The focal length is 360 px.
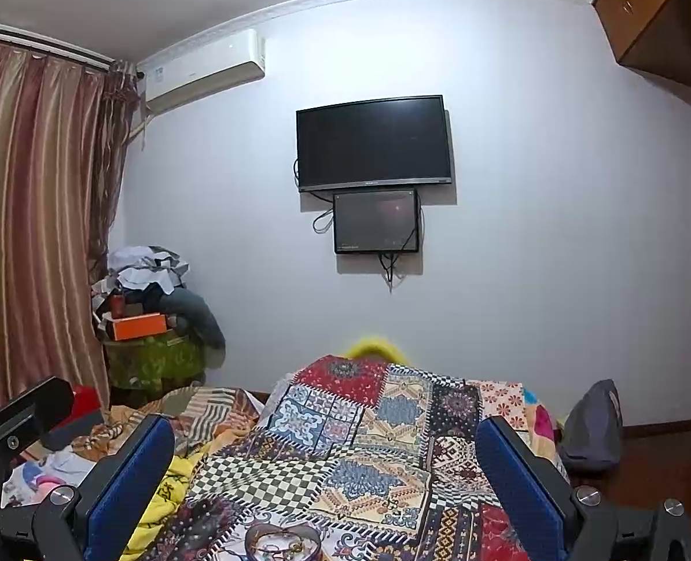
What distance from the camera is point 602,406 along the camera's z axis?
122.3 centimetres

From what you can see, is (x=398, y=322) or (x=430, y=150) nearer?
(x=430, y=150)

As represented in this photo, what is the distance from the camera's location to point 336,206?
162.0cm

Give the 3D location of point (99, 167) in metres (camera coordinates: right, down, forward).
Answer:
(-1.520, -0.766, 1.790)

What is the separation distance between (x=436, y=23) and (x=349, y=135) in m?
0.827

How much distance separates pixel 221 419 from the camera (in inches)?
43.91

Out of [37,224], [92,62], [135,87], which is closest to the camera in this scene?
[37,224]

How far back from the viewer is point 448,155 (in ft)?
4.831

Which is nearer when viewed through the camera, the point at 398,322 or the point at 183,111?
the point at 398,322

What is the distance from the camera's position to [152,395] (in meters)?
1.527

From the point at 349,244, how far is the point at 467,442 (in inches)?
41.79

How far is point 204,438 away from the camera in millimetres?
1012

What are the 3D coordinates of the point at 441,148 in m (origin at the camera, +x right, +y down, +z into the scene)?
(0.430, -0.590, 1.477)

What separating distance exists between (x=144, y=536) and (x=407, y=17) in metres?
2.257

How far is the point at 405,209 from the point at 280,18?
1.417m

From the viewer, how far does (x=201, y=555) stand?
350mm

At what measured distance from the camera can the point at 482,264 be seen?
153.1 centimetres

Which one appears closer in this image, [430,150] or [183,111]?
[430,150]

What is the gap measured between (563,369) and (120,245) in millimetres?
2707

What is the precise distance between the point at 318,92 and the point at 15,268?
181.5cm

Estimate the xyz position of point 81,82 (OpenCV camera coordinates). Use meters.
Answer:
(-1.654, -1.362, 1.584)

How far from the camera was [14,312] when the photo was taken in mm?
1209

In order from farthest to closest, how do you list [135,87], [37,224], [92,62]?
[135,87], [92,62], [37,224]
